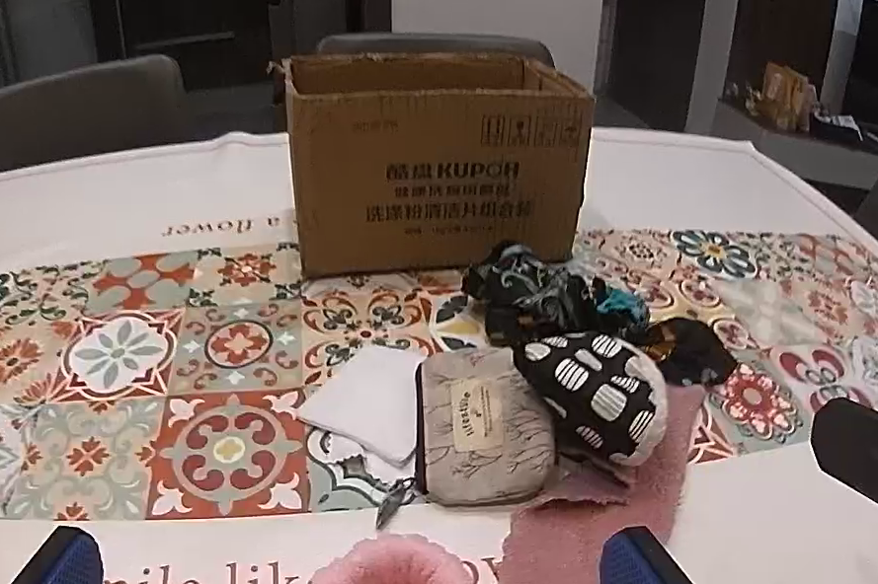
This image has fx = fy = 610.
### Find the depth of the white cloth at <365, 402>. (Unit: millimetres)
378mm

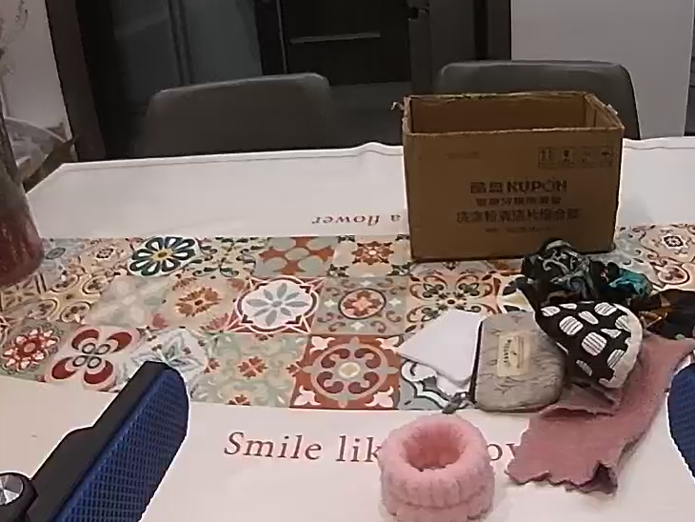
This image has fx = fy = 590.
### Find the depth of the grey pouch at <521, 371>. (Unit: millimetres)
473mm

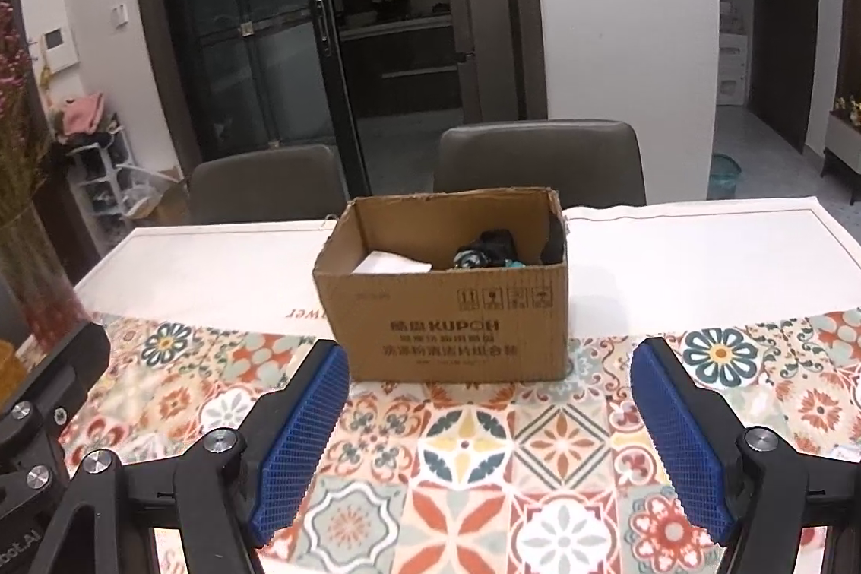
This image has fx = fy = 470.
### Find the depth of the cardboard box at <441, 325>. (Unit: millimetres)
430mm

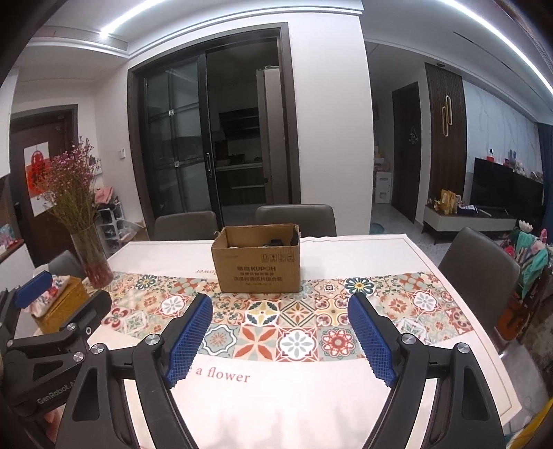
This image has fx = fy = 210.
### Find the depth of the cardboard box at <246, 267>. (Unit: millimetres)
562mm

